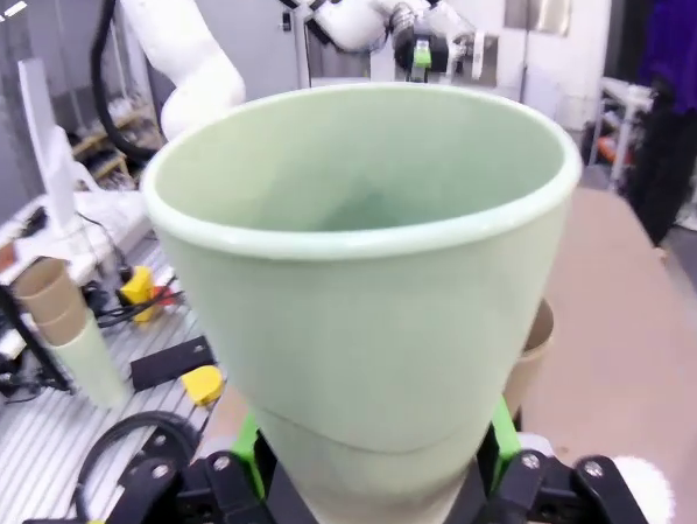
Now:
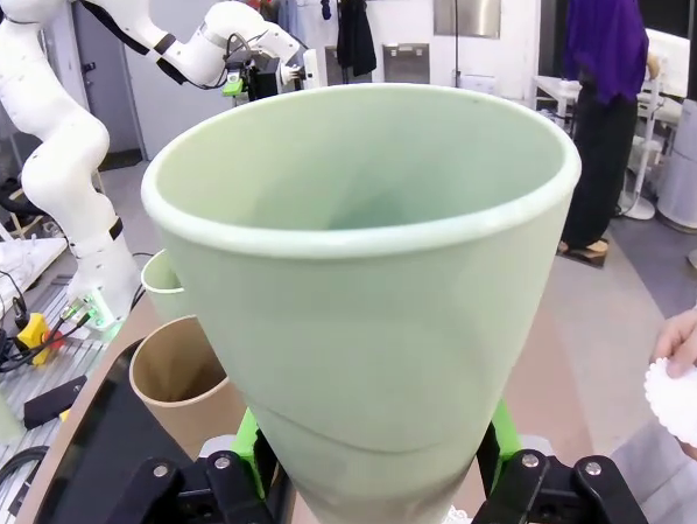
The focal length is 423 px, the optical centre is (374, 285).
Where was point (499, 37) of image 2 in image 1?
[567, 35]
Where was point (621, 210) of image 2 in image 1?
[677, 220]
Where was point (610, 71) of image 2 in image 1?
[687, 86]
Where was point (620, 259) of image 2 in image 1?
[677, 269]
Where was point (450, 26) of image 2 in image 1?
[520, 19]
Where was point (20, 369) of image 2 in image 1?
[117, 326]
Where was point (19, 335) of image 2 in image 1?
[123, 288]
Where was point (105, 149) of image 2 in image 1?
[243, 97]
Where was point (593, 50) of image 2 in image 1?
[672, 63]
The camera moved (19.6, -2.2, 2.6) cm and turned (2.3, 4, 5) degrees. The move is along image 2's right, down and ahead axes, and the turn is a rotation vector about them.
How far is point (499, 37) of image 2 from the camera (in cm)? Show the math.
Match in image 1: (567, 35)
Lens distortion: too large to triangulate
Depth by eye ≈ 327.6 cm
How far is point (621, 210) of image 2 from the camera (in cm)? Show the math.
Match in image 1: (677, 220)
Lens distortion: too large to triangulate
Depth by eye ≈ 240.1 cm
